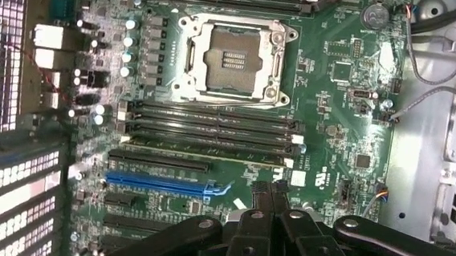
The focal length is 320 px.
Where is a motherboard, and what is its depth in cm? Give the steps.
Position in the image: (218, 83)
Opposite edges: (73, 104), (392, 126)
Size in the image = sqrt((392 - 73)^2 + (126 - 104)^2) = 320 px
Real size ≈ 27.2 cm
Distance from the camera = focal length * real size / size in the image = 320 * 27.2 / 320 = 27.2 cm
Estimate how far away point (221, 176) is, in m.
0.280
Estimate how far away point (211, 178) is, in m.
0.281
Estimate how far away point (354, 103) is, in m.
0.269
